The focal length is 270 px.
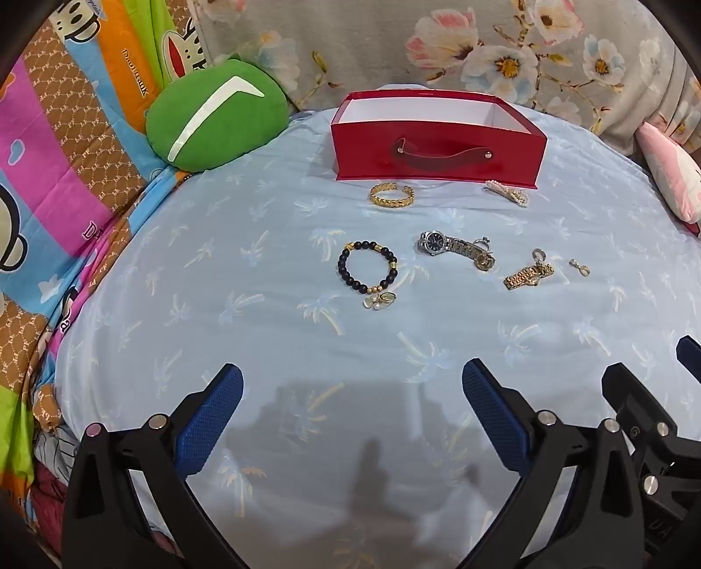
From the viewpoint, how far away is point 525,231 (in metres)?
0.277

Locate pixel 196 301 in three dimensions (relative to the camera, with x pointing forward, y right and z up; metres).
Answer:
(0.270, -0.175, -0.020)

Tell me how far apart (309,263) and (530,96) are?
75.0 centimetres

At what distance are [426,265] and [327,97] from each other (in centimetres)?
59.9

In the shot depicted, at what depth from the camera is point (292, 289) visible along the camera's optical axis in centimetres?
26.5

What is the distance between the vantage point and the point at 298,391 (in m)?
0.197

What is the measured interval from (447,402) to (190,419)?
171 millimetres

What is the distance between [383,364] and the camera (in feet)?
0.668

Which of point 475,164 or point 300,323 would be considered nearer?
point 300,323

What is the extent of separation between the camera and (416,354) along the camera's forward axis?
205 millimetres

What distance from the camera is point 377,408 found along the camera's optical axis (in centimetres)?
18.2

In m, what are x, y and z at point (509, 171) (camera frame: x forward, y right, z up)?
(0.333, 0.243, 0.172)

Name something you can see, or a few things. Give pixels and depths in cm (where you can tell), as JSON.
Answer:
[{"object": "pink pillow", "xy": [669, 175]}, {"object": "black bead bracelet", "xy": [368, 272]}, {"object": "pearl clip", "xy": [508, 194], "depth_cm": 32.1}, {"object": "silver watch", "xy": [455, 248], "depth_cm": 26.9}, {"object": "open red box", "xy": [438, 153], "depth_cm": 33.6}, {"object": "gold watch", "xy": [528, 275], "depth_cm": 23.3}]

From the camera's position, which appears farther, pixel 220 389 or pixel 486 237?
pixel 486 237

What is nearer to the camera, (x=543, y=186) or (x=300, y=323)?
(x=300, y=323)

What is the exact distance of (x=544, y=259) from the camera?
0.811 ft

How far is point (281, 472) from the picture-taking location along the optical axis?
0.155 meters

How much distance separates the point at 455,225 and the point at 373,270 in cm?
12.0
